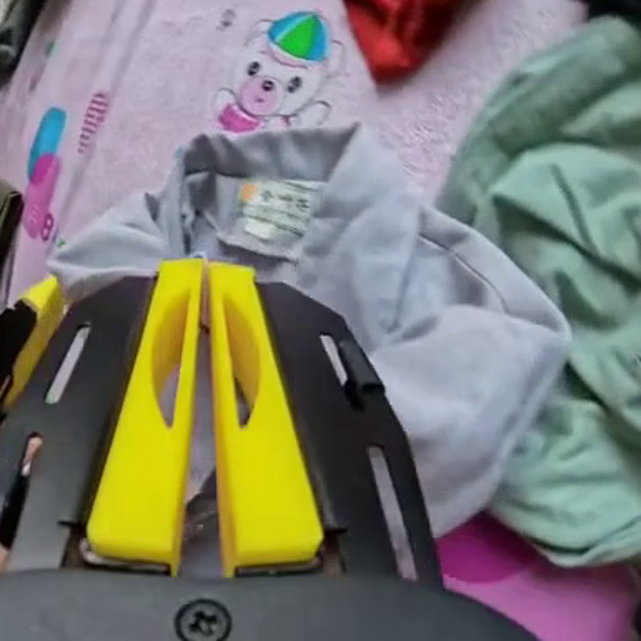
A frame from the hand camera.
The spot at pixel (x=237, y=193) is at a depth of 0.281m.
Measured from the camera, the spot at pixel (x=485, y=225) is 0.192m away.
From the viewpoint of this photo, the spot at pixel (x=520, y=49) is 0.198m away.
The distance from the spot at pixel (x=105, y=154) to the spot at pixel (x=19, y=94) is 0.564m.
